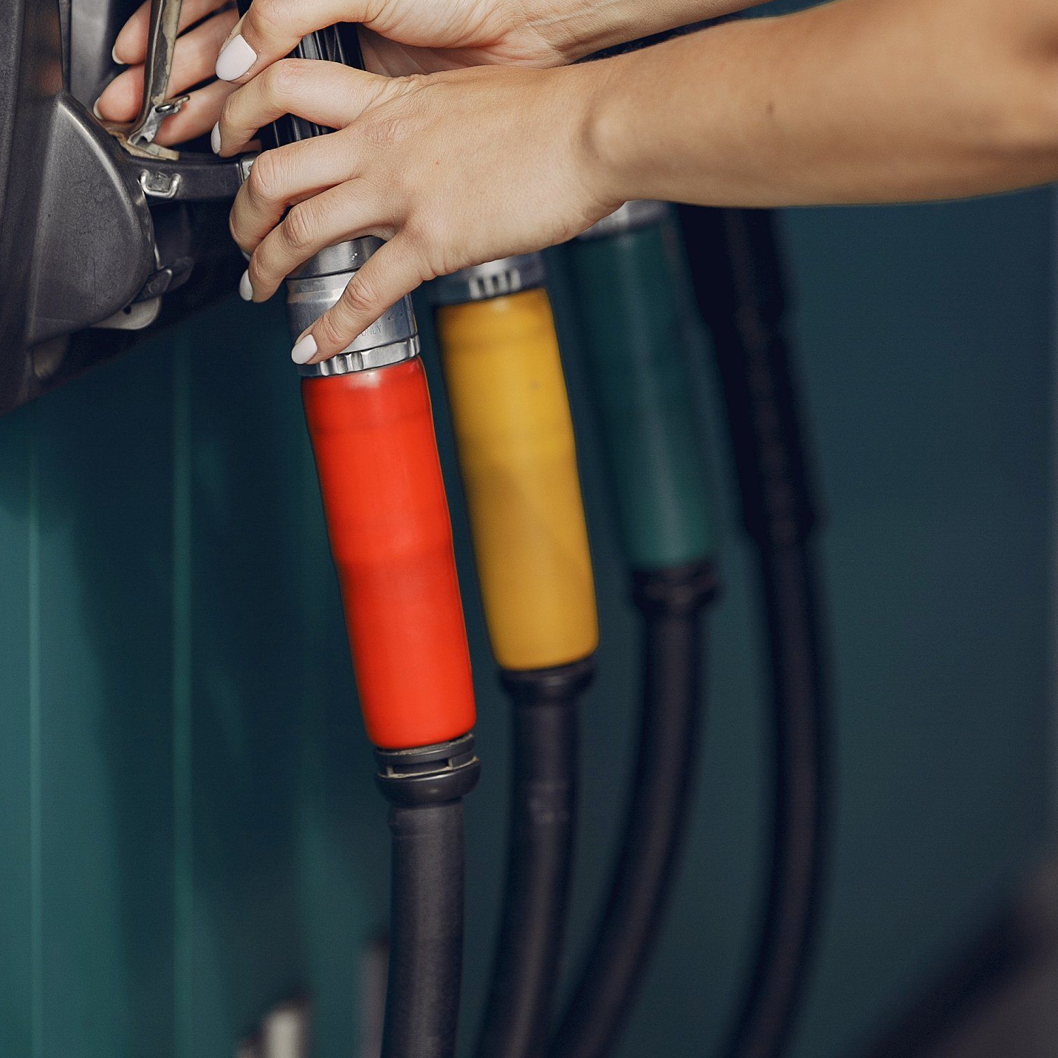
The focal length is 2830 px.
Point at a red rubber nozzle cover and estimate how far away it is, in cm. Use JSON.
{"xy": [395, 550], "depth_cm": 110.6}
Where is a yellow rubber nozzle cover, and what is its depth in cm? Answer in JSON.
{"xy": [518, 479], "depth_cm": 119.8}
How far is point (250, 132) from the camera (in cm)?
113.2
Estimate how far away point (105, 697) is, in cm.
126.4
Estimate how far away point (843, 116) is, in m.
1.054
